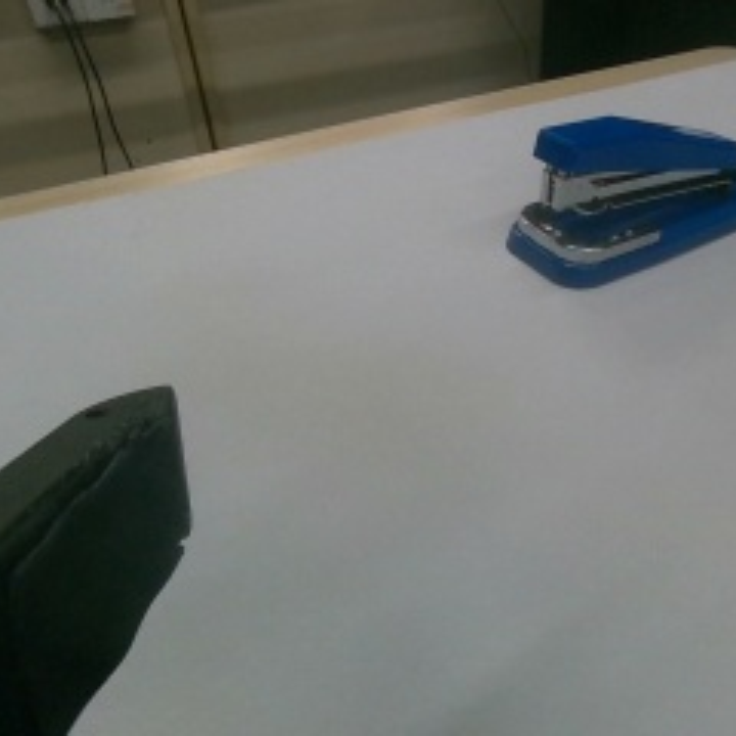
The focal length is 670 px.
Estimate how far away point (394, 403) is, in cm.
23.4
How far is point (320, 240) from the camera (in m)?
0.327
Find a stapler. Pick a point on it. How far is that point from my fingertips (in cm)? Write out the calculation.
Where the fingertips would meet: at (486, 412), depth ≈ 11.4 cm
Stapler: at (651, 191), depth ≈ 30.3 cm
Forward = object depth − fingertip depth = 30.3 − 11.4 = 18.9 cm
Right of the fingertips ≈ 9.1 cm
Down from the fingertips ≈ -8.8 cm
Total distance = √(forward² + right² + down²) = √(18.9² + 9.1² + (-8.8)²) = 22.7 cm
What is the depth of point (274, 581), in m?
0.180
